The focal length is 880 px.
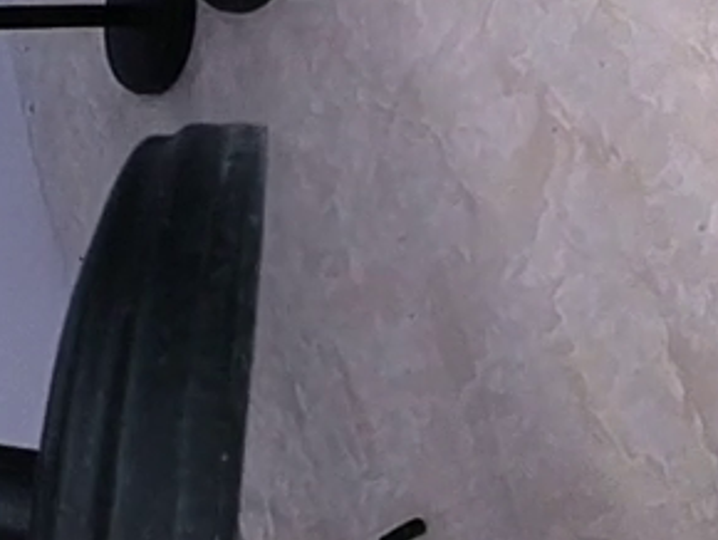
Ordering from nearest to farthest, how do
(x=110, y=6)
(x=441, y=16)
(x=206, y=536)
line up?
(x=206, y=536)
(x=441, y=16)
(x=110, y=6)

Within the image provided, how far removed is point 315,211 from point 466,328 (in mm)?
122

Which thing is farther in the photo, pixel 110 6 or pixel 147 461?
pixel 110 6

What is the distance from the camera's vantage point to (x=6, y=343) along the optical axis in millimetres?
700

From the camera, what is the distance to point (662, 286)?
321mm

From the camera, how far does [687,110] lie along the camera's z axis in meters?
0.306

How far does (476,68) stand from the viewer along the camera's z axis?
38.0 centimetres

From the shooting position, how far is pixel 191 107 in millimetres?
566

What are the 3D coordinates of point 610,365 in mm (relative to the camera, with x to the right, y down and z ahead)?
(101, 38, 342)

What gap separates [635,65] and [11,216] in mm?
609

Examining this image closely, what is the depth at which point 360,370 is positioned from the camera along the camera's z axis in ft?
1.502

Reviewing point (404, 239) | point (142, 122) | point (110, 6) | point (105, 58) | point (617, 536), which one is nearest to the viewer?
point (617, 536)

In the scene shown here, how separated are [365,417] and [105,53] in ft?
1.255

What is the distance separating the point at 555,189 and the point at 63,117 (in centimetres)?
52.1

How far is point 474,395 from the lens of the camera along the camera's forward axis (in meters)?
0.398

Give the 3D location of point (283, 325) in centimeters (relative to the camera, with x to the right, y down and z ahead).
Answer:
(-4.4, 3.2, 50.7)

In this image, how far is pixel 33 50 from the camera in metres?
0.785

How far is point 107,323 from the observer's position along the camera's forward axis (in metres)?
0.072

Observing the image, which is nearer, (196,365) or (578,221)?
(196,365)

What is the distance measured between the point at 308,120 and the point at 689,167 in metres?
0.230

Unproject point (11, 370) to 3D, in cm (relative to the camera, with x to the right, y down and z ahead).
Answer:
(-29.0, 8.6, 69.2)

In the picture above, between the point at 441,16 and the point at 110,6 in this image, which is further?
the point at 110,6
